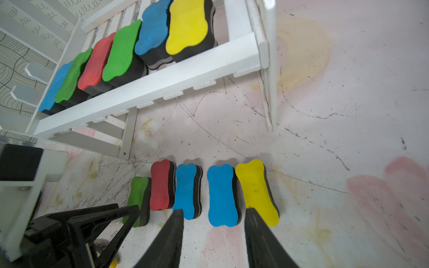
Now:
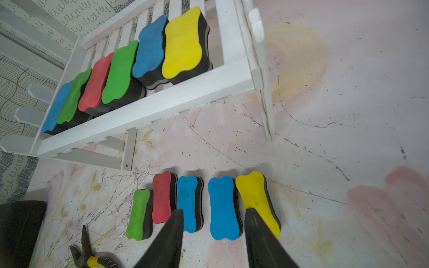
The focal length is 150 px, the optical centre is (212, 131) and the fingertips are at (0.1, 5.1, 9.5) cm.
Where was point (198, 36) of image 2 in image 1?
[204, 12]
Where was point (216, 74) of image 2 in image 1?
[222, 50]
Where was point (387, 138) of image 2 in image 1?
[388, 130]
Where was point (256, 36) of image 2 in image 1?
[266, 3]
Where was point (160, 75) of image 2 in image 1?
[163, 52]
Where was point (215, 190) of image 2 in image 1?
[214, 178]
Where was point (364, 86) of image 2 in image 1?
[367, 79]
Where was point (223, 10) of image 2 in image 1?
out of view
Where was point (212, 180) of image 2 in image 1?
[211, 168]
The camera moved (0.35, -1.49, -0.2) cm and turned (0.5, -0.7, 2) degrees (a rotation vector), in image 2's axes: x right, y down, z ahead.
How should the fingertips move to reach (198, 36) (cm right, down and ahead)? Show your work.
Same point in image 1: (204, 12)
Lens distortion: small
With the camera's turn undone = (204, 12) rotated by (-0.5, 0.7, -2) degrees = (202, 15)
Parallax in y = 15 - 36 = -21 px
Pixels from centre = 15 - 131 = -116 px
Depth = (focal length * move down - pixels from centre * move ahead) / parallax = (150 * (-1.49) - (-116) * (-0.2)) / (-21) = (-223.5 - 23.2) / (-21) = -246.7 / (-21) = 11.7 cm
Right of the camera: about -1.1 cm
Down from the camera: about -6.9 cm
Offset = (right, down, depth) - fingertips = (-1.1, -6.9, 11.7) - (0.1, 5.1, 9.5) = (-1.2, -12.0, 2.2) cm
Between the fingers? no
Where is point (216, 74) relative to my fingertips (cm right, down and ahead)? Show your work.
Same point in image 1: (222, 50)
Lens distortion: small
With the camera's turn undone = (222, 50) rotated by (-0.5, 0.7, -2) degrees = (221, 51)
Parallax in y = 51 - 74 = -23 px
Pixels from centre = 51 - 131 = -80 px
Depth = (focal length * move down - pixels from centre * move ahead) / parallax = (150 * (-1.49) - (-80) * (-0.2)) / (-23) = (-223.5 - 16) / (-23) = -239.5 / (-23) = 10.4 cm
Right of the camera: about 0.3 cm
Down from the camera: about -3.6 cm
Offset = (right, down, depth) - fingertips = (0.3, -3.6, 10.4) - (0.1, 5.1, 9.5) = (0.2, -8.7, 0.9) cm
Between the fingers? no
